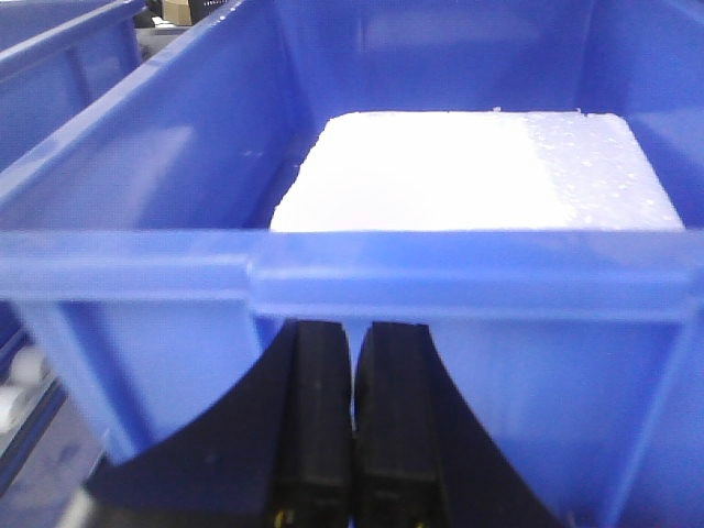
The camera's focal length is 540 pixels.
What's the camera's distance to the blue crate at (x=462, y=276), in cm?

The blue crate at (x=462, y=276) sits about 14.8 centimetres away.

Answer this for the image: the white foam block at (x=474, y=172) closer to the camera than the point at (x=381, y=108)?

Yes.

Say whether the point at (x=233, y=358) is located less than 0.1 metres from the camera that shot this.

No.

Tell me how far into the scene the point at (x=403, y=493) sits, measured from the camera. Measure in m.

Somewhere near 0.074 metres.

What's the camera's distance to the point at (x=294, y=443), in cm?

It's 7.9 centimetres away.

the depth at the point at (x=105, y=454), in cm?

That's 25.5 centimetres.

